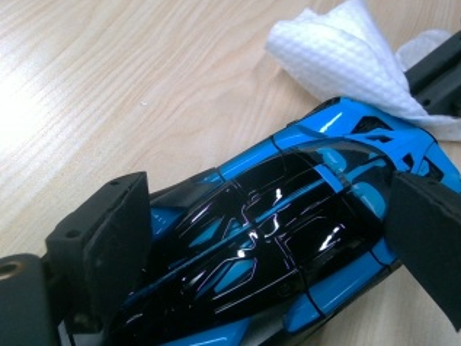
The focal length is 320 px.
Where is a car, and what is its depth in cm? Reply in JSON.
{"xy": [271, 250], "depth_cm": 8.9}
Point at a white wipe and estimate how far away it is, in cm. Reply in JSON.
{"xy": [329, 47], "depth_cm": 12.7}
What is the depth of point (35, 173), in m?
0.147
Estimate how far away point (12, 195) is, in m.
0.140
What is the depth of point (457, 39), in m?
0.130
